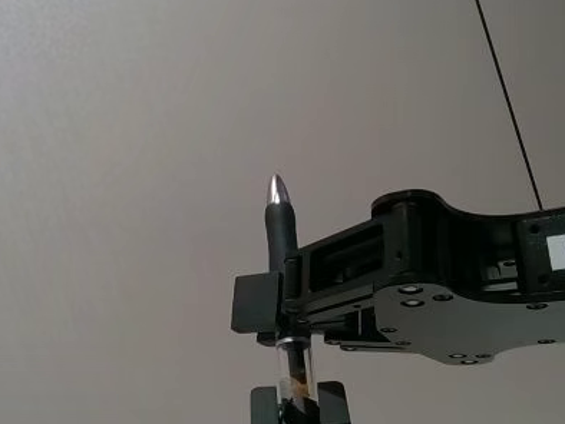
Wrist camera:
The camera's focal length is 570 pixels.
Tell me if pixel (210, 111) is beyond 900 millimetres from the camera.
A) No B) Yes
A)
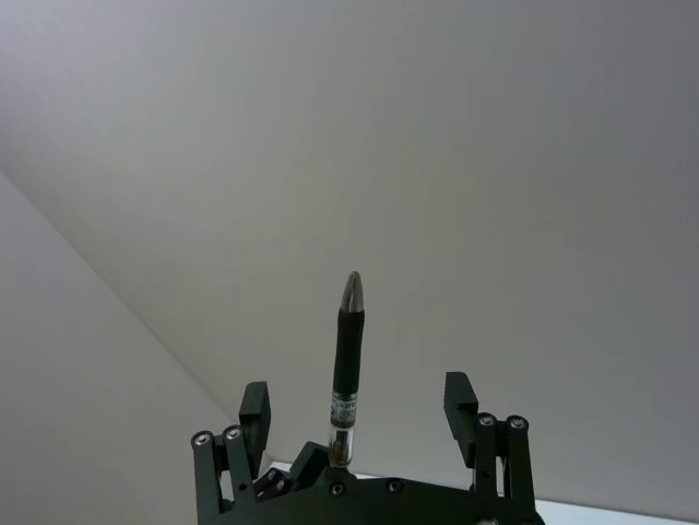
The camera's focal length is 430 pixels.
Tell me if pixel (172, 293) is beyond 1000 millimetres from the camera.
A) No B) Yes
A)
